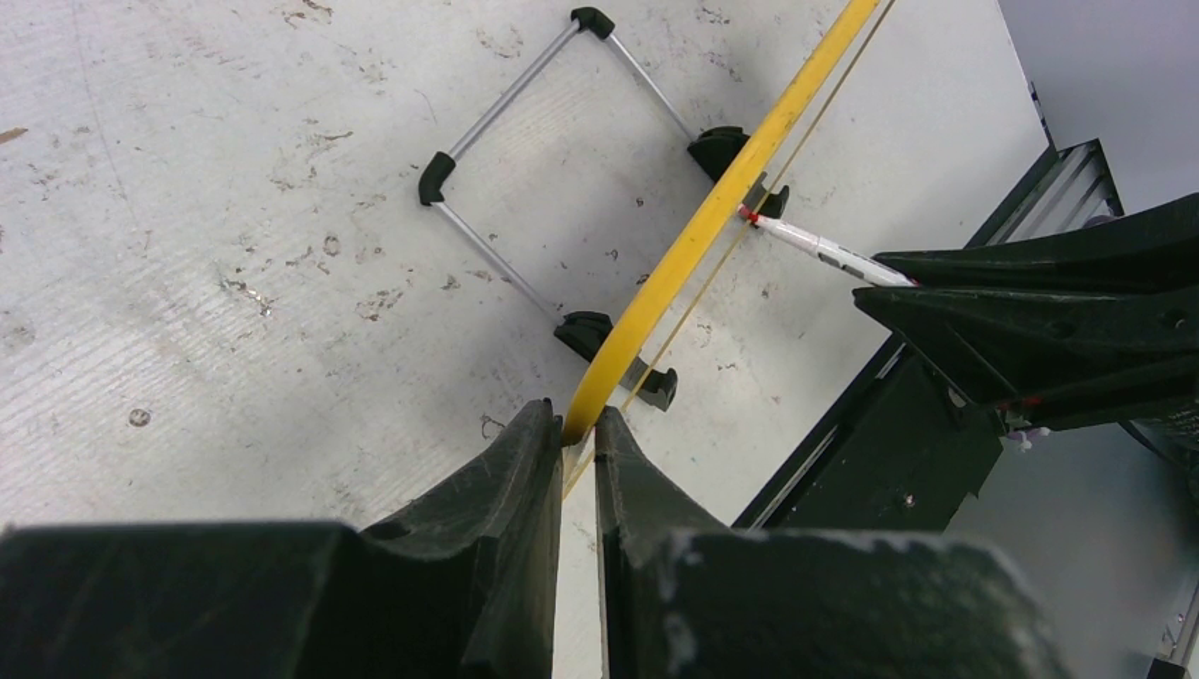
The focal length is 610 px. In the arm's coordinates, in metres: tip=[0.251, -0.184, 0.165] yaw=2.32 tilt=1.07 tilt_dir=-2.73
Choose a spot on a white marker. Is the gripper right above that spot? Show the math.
White marker: at (817, 246)
Spot straight below the gripper: (414, 409)
Error right in the picture ≈ 0.159 m
Error up in the picture ≈ 0.077 m
Picture right, in the arm's axes = (cos(yaw), sin(yaw)) = (cos(2.32), sin(2.32)) = (-0.681, 0.732)
Picture up, in the arm's axes = (-sin(yaw), cos(yaw)) = (-0.732, -0.681)
Move = error right * picture right + error up * picture up = 0.159 * (-0.681, 0.732) + 0.077 * (-0.732, -0.681) = (-0.165, 0.064) m
New position = tip + move = (0.251, -0.184) + (-0.165, 0.064) = (0.086, -0.120) m
Length of the move = sqrt((-0.165)^2 + 0.064^2) = 0.177 m
Lined up (within 0.02 m)? 0.177 >= 0.02, so no
